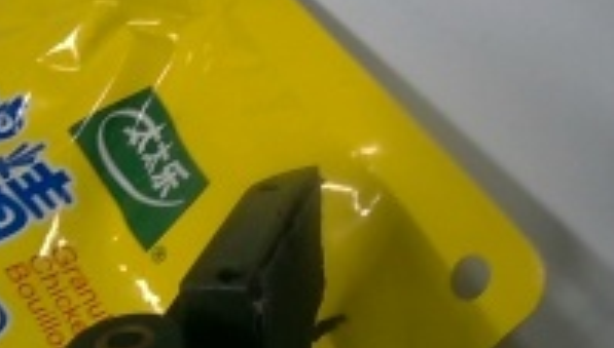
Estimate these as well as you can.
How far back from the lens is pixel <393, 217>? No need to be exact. 10 centimeters
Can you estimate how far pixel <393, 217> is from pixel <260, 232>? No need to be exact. 3 centimeters
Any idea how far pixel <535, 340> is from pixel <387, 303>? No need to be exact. 3 centimeters
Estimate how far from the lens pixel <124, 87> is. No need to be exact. 15 centimeters
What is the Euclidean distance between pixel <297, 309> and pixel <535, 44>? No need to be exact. 8 centimeters
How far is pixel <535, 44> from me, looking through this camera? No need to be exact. 13 centimeters
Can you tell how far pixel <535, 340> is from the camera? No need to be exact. 11 centimeters
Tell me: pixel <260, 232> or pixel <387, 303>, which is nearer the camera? pixel <260, 232>
